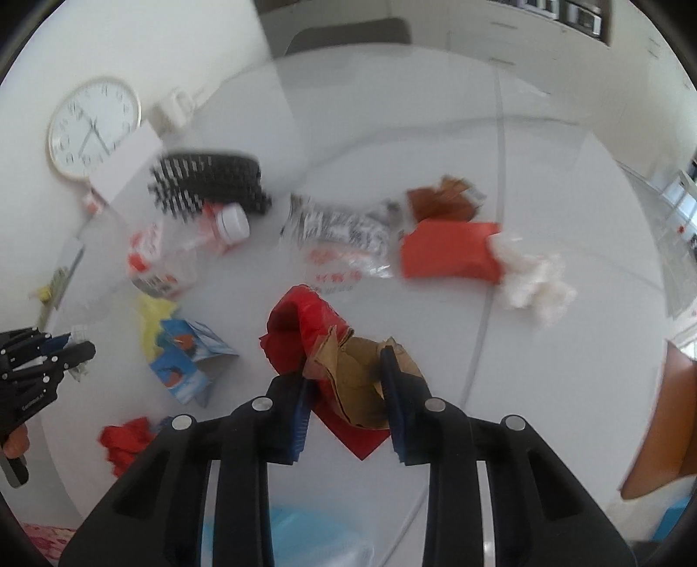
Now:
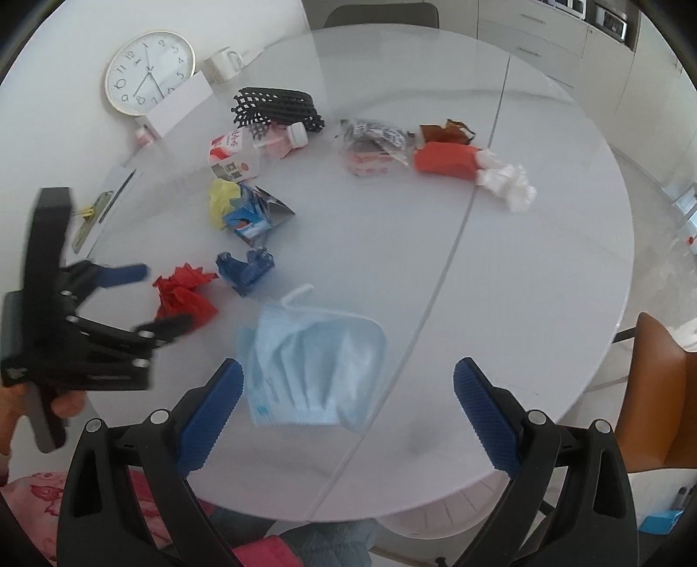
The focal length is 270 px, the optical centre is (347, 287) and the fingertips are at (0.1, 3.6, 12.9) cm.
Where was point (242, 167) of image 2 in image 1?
[169, 279]
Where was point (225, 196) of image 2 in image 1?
[157, 319]
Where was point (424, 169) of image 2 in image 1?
[415, 275]
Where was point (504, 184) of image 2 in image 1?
[535, 294]
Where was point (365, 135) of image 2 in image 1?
[321, 239]
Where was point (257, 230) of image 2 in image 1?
[192, 390]
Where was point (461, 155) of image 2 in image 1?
[469, 246]
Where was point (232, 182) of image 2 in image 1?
[162, 299]
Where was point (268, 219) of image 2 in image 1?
[204, 368]
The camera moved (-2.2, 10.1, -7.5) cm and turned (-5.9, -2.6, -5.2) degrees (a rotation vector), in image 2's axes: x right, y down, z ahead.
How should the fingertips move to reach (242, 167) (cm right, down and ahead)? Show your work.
Same point in image 1: (169, 279)
Lens distortion: too large to triangulate
Depth ~ 28.3 cm
Right of the camera ~ -12.6 cm
Down from the camera ~ -14.4 cm
Offset = (right, down, depth) - fingertips = (-12.6, -14.4, 28.3) - (0.1, 3.6, 12.9) = (-12.7, -18.0, 15.4) cm
Is that point where the fingertips would close? no
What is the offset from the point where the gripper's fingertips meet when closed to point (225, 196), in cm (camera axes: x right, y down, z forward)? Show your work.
Same point in image 1: (157, 319)
Lens distortion: too large to triangulate
Depth ~ 27.4 cm
Right of the camera ~ -13.9 cm
Down from the camera ~ -10.3 cm
Offset = (right, down, depth) - fingertips = (-13.9, -10.3, 27.4) - (0.1, 3.6, 12.9) = (-14.0, -13.9, 14.5) cm
Is that point where the fingertips would close? no
